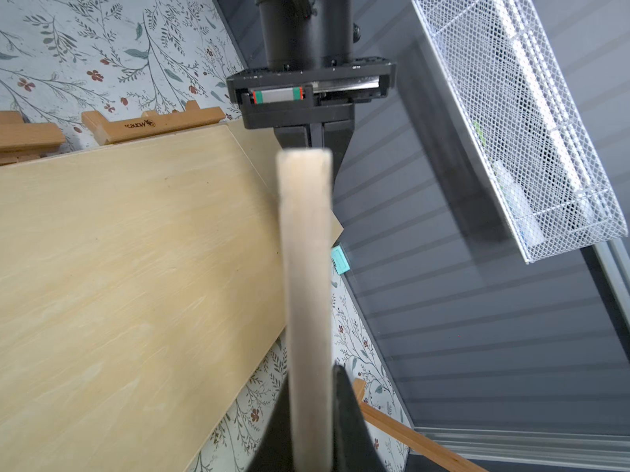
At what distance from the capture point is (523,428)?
549 mm

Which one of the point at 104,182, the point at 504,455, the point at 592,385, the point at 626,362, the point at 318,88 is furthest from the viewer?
the point at 504,455

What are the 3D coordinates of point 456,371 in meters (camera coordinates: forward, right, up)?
(0.591, 0.317, -0.282)

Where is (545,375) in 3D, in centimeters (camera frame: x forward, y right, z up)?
(50.4, 44.3, -25.0)

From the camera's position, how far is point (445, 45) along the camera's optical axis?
15.48 inches

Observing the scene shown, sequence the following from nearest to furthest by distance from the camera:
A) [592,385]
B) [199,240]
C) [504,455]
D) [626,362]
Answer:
[199,240] < [626,362] < [592,385] < [504,455]

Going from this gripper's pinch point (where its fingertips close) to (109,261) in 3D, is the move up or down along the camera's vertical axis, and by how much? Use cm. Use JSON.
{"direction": "up", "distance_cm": 2.7}

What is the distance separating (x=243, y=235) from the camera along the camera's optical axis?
0.386m

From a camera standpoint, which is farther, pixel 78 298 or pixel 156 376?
pixel 156 376

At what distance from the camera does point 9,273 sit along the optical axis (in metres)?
0.207

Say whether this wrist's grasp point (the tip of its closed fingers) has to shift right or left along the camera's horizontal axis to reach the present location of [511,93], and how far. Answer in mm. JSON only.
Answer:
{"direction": "right", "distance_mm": 286}

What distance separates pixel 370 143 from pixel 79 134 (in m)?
0.472

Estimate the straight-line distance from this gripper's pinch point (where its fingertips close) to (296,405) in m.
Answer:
0.043

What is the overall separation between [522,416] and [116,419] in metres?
0.705

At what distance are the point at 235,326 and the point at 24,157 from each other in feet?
0.844

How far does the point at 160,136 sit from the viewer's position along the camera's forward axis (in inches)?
13.61

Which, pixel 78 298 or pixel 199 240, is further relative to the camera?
pixel 199 240

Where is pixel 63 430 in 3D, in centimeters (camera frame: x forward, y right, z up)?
(20.0, -18.5, -13.4)

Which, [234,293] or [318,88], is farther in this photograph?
[234,293]

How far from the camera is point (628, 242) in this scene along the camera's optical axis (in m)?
0.395

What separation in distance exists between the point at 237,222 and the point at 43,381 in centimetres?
23.8

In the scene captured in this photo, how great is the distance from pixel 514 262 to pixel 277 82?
1.722 feet

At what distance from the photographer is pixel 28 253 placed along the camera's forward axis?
219 mm

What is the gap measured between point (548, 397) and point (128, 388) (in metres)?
0.694

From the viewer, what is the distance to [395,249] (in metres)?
0.594

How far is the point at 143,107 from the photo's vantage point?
0.388 metres

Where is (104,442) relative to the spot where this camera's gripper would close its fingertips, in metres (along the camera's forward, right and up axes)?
(0.117, -0.167, -0.102)
